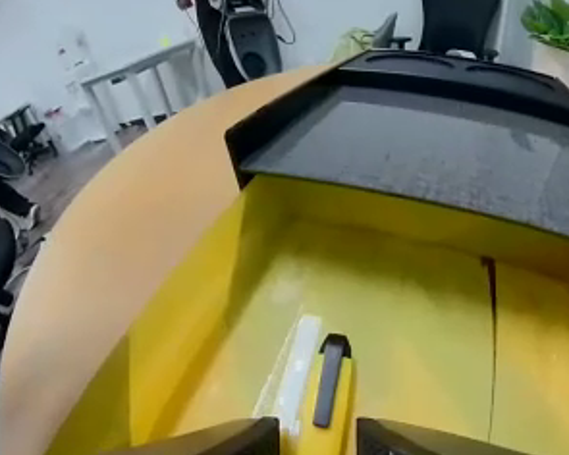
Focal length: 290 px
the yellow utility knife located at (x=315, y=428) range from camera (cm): 11
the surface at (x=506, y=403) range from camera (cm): 9
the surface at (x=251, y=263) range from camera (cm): 17
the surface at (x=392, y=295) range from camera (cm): 14
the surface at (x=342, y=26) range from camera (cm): 195
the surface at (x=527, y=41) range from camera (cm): 108
